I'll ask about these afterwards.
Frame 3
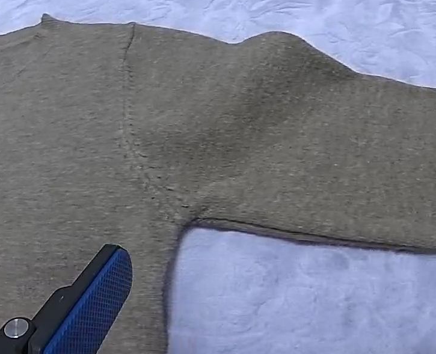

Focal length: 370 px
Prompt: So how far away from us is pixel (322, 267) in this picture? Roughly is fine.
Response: 18 cm

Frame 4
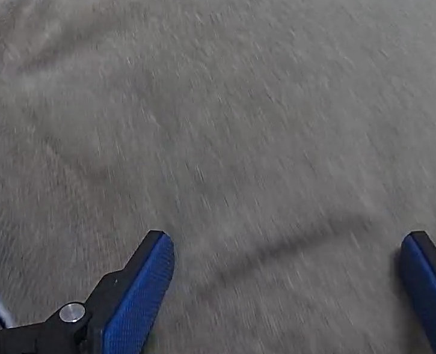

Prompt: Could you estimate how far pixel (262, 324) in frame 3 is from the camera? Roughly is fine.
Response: 16 cm

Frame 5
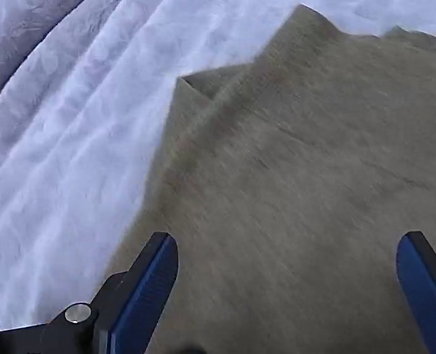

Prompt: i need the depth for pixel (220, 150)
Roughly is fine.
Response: 23 cm

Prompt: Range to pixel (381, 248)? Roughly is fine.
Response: 17 cm

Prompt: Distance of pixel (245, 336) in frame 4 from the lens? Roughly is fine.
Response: 10 cm

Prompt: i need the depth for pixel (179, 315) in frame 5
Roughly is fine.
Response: 20 cm

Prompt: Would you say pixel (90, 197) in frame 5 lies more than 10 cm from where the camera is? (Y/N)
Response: Y

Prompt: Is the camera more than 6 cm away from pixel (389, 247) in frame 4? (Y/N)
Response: Y

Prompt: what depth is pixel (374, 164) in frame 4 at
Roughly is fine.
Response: 12 cm

